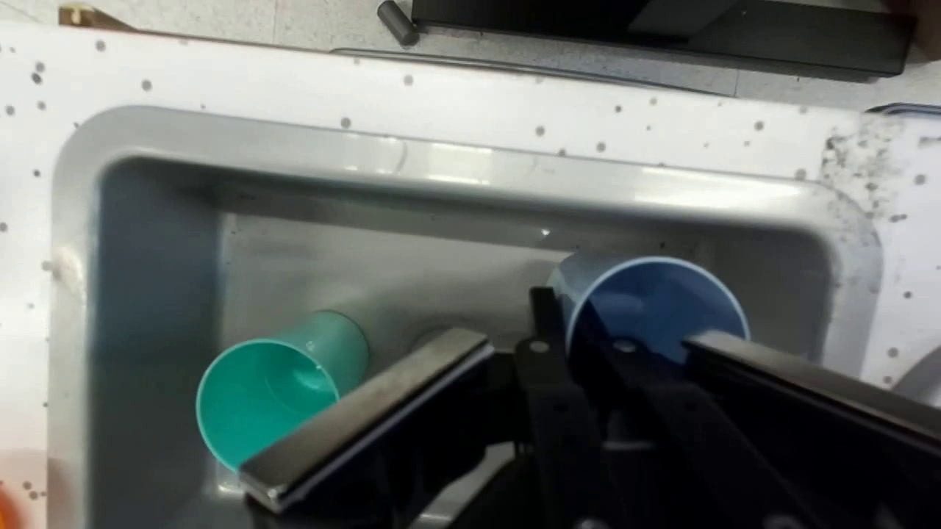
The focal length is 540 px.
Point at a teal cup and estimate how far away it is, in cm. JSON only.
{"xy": [282, 375], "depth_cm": 21.4}
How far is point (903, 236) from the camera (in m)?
0.157
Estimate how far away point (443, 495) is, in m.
0.111
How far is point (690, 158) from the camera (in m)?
0.165
